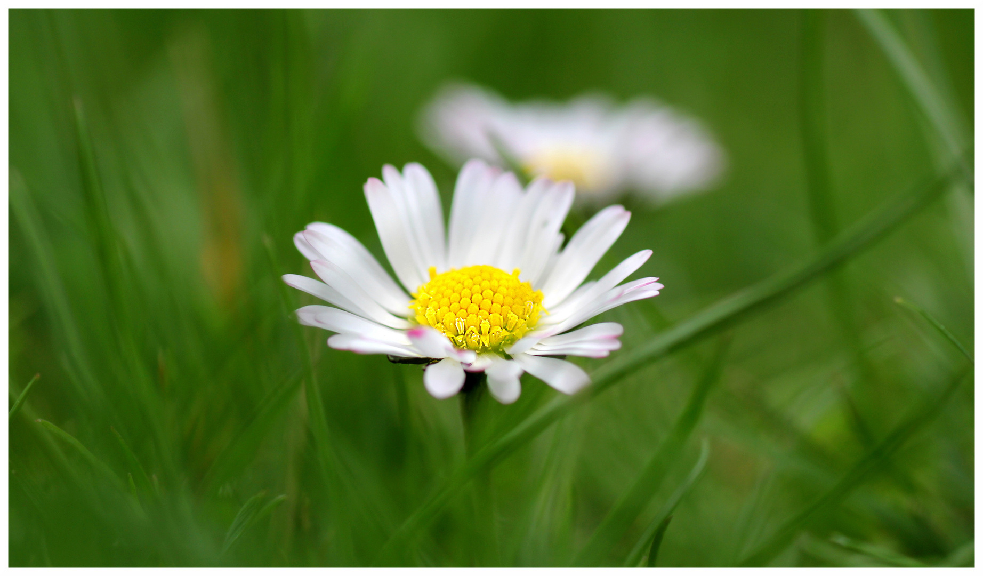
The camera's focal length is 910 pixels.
(1) Is the curved grass blade near x=676, y=340 more distant from the camera than 3 centimeters? (Y/N)
Solution: Y.
(2) the depth at the surface at x=212, y=259 (centimeters)?
Solution: 7.8
(3) The yellow disc floret near x=478, y=306 nearer to the lens than the surface at x=218, y=296? (Y/N)
Solution: Y.
(4) More than 5 centimeters between the camera and the surface at x=647, y=388? (Y/N)
Solution: Y.
(5) Any idea how far the yellow disc floret near x=478, y=306 is from the curved grass blade near x=676, y=340 (centimeters)?
Solution: 1.3
